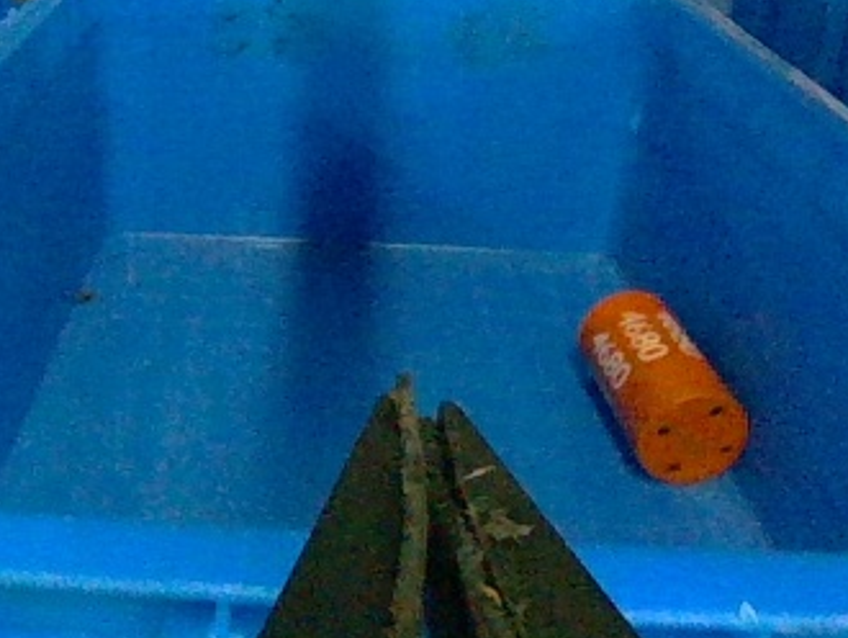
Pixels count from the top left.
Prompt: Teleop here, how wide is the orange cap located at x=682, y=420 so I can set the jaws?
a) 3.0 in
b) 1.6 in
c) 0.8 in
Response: b) 1.6 in

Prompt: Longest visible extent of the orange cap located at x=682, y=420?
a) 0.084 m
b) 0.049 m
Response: a) 0.084 m

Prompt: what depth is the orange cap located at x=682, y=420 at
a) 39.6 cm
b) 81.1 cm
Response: a) 39.6 cm

